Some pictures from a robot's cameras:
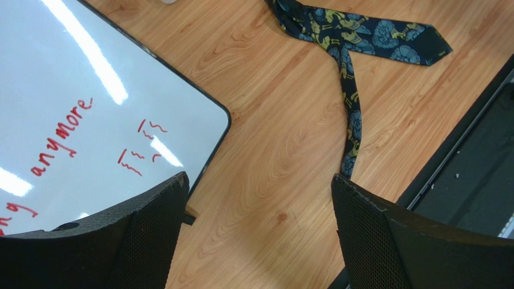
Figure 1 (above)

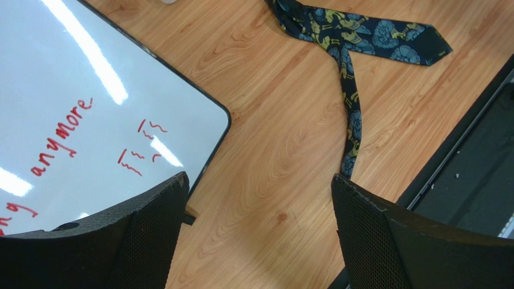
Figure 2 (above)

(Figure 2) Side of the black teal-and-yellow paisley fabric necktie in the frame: right.
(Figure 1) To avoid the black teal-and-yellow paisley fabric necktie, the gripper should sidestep left.
